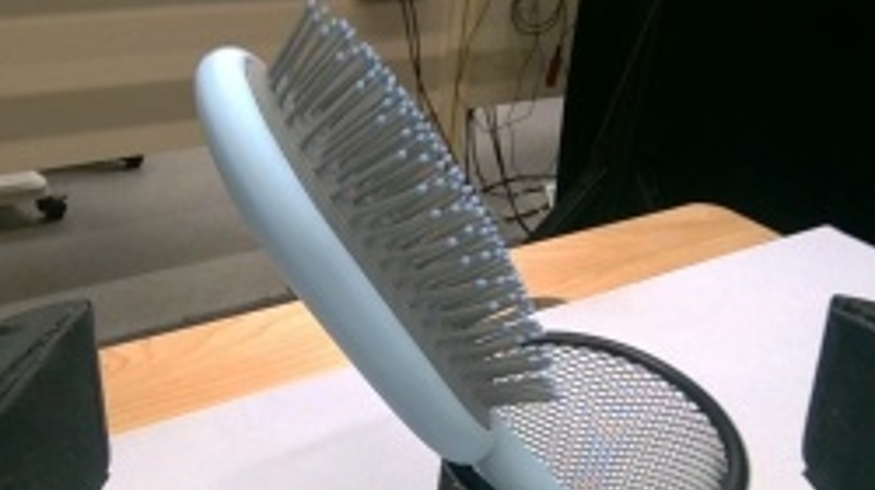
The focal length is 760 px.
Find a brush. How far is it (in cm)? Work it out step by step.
Position in the image: (369, 218)
Endpoints: (332, 336), (495, 227)
Apparent size = sqrt((495 - 332)^2 + (336 - 227)^2) = 196 px
Real size ≈ 4.3 cm
Distance = focal length * real size / apparent size = 760 * 4.3 / 196 = 16.7 cm
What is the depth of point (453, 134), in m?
1.685
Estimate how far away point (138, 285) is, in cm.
159.8
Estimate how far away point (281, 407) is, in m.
0.366
